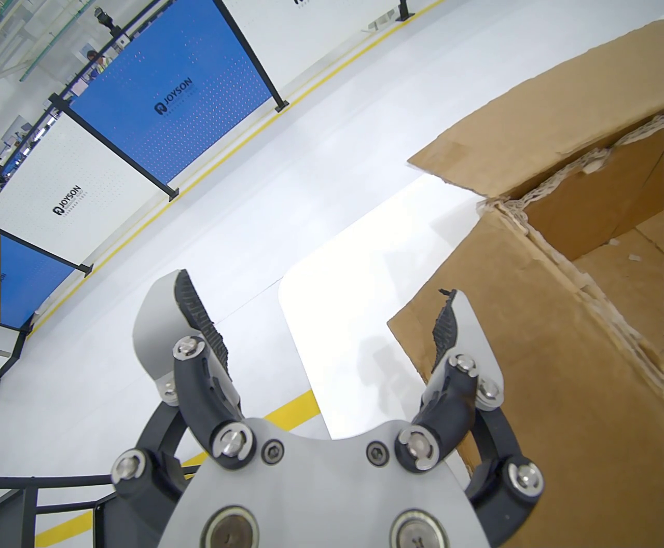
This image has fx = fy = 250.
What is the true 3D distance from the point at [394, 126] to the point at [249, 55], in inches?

The estimated distance from the point at [249, 55] to the point at [394, 126] is 59.5 in.

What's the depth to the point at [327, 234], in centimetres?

Seen from the camera, the point at [327, 234] lies at a depth of 136.9 cm.

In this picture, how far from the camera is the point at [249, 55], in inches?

The estimated depth of the point at [249, 55] from the camera is 78.8 in.

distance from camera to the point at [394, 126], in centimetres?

From the viewpoint of this photo, the point at [394, 126] is 151.0 cm away.

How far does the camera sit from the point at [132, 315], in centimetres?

Measured from the camera, the point at [132, 315] is 185.1 cm away.

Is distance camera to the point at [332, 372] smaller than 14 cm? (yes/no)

no

